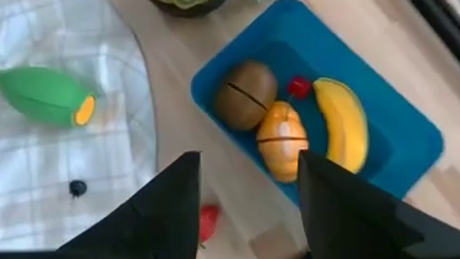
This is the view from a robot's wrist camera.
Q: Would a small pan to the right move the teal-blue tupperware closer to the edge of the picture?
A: No.
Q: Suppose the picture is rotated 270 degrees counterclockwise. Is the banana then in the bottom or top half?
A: Bottom.
